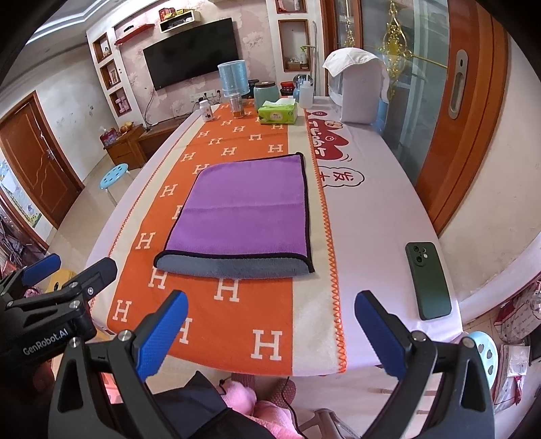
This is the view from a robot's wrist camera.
What's the depth to the dark green phone @ <428, 280>? Tell me briefly.
28.1 cm.
Along the viewing direction, how far away is the surface at <148, 134>? Answer in a sentence.
The surface at <148, 134> sits about 199.5 cm away.
Need depth of the surface at <403, 154> from the camera. Tell me briefly.
About 71.1 cm from the camera.
So is the surface at <295, 310> further from the camera than 40 cm, would you say? Yes or no?
No
Identify whichever of the surface at <170, 127> and the surface at <146, 357> lies farther from the camera. Tell me briefly.
the surface at <170, 127>
From this vantage point, how far off is the surface at <309, 381>? Answer in a sentence.
It's 78.7 cm away.
